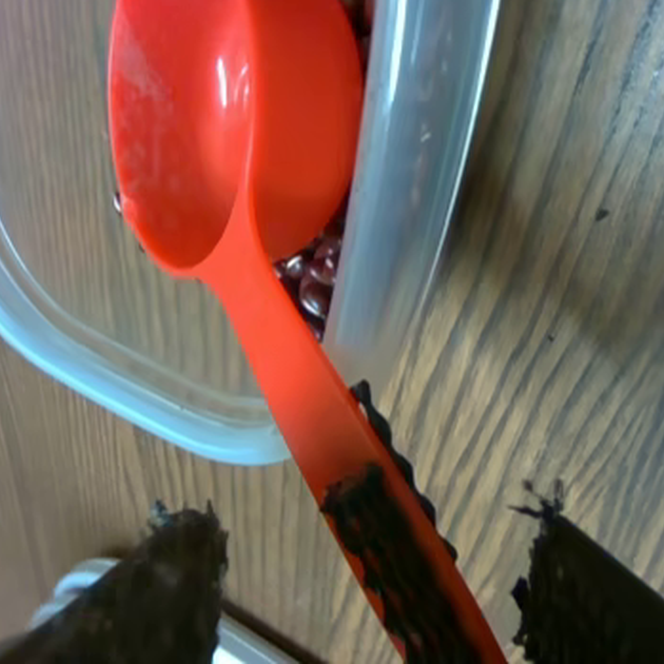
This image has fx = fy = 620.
Q: Please give the horizontal and the vertical move that line up the jaws with the scoop located at (223, 130).
A: Left by 37 mm, then up by 52 mm.
Q: Along the gripper's pointing direction, would the scoop located at (223, 130) lie beyond a 44 mm advance? Yes or no?
A: Yes.
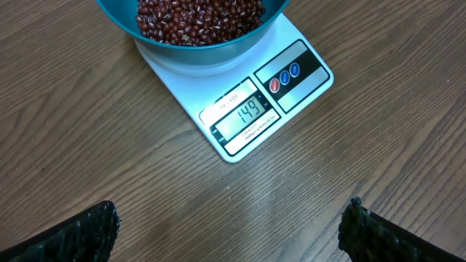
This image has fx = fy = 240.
Q: Along the gripper's pointing direction, would the display located at (242, 116) lie beyond a 300 mm advance? Yes or no?
A: No.
